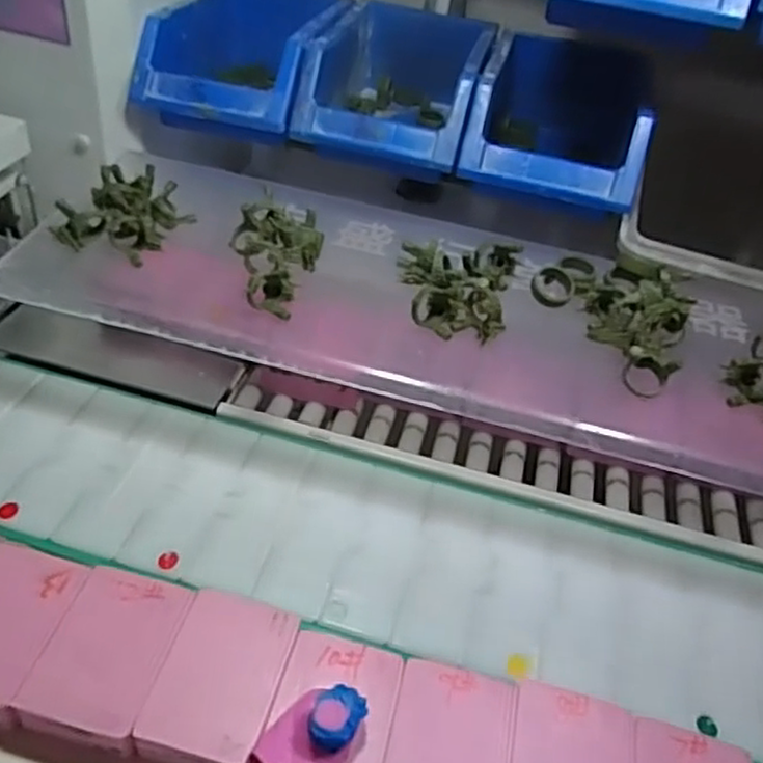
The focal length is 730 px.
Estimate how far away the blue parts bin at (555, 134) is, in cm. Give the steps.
Opposite edges: (473, 95), (651, 135)
True span ≈ 13.8 cm
Span in the image = √((651 − 473)² + (135 − 95)²) = 182 px
Distance from the camera = focal length × true span / span in the image = 730 × 13.8 / 182 = 55.4 cm
